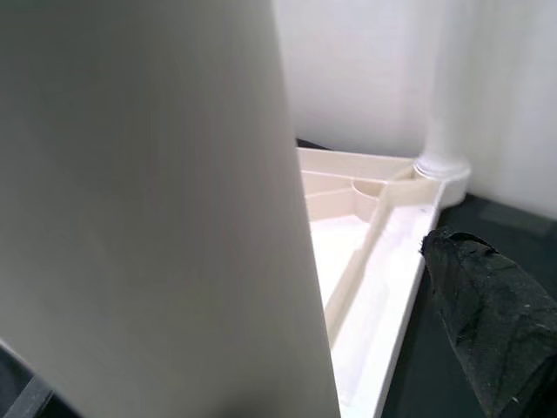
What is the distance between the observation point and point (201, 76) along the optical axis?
2.49 inches

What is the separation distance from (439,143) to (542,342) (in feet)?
1.204

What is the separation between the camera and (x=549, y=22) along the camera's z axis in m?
0.284

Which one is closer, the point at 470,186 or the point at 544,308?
the point at 544,308

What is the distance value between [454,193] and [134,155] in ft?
1.325

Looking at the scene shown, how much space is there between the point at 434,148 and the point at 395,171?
55 millimetres

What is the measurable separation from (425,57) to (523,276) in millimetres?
347

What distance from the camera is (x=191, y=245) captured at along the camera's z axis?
2.54 inches

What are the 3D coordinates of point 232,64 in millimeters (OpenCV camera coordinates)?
(-9, -29, 72)

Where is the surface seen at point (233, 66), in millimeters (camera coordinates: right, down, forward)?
(-9, -29, 72)

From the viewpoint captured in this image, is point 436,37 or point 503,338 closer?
point 503,338

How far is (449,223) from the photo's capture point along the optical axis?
373 mm

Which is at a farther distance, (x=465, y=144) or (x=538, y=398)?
(x=465, y=144)

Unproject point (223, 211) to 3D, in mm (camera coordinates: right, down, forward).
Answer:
(-11, 1, 69)

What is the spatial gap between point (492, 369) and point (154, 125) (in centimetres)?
7.8

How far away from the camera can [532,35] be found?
0.966ft

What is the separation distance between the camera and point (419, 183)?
40.8 centimetres

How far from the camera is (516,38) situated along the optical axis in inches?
11.86

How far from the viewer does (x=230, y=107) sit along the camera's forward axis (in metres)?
0.070

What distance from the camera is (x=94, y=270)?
5.8 centimetres
